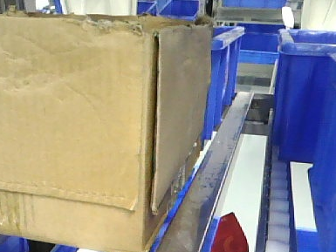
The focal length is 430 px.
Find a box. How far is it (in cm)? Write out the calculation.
Pixel: (27, 115)
Edge pixels: (39, 240), (45, 16)
Apparent size = √((45 - 39)² + (240 - 16)²) = 224 px
Physical size ≈ 19.7 cm
Distance = focal length × physical size / apparent size = 430 × 19.7 / 224 = 37.8 cm
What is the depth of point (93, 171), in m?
0.36
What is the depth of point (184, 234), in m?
0.40
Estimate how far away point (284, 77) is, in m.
0.62
